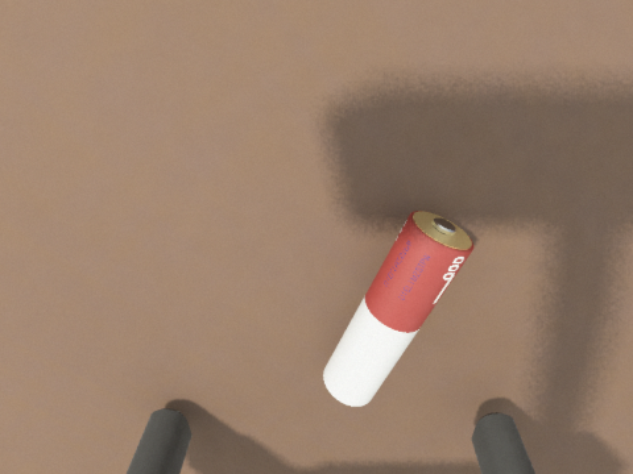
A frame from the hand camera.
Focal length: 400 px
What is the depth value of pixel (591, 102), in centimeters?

Approximately 7 cm.

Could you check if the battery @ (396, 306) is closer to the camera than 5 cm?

No.

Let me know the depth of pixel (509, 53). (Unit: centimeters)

Approximately 7 cm.

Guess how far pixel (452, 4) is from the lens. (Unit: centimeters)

Approximately 7 cm.

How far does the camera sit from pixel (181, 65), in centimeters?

Approximately 7 cm.

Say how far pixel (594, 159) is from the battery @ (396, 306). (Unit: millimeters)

Approximately 50 mm.

